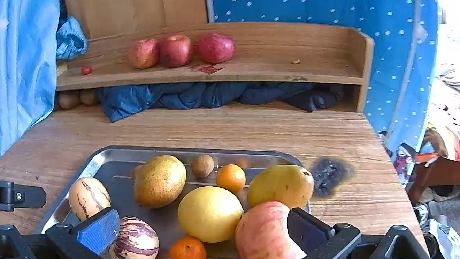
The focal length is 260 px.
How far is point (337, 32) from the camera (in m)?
0.427
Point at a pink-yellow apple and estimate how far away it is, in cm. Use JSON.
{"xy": [265, 240], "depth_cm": 18.1}
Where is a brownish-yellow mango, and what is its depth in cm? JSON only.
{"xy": [160, 180], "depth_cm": 26.7}
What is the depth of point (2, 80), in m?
0.399
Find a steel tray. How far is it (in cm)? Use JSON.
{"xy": [102, 156], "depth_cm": 37.2}
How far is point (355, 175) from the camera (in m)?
0.293
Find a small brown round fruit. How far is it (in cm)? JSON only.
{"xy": [202, 165], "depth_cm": 31.6}
